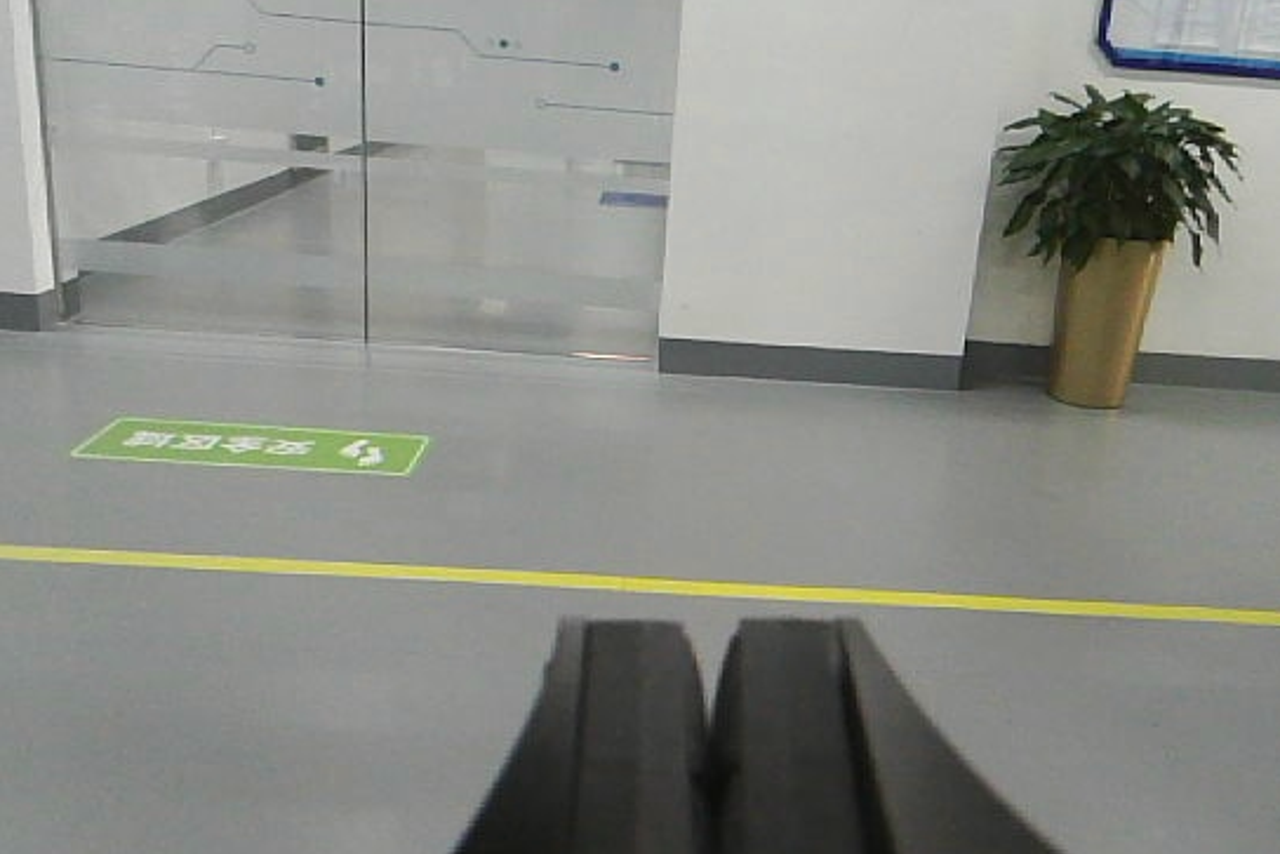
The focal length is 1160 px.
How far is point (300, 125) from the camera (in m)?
3.48
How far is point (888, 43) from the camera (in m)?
3.46
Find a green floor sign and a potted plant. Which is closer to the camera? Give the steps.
Green floor sign: pixel (132, 438), depth ≈ 277.1 cm
Potted plant: pixel (1121, 172), depth ≈ 339.6 cm
Compare the depths: 277.1 < 339.6
Closer: green floor sign
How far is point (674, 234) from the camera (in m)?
3.58
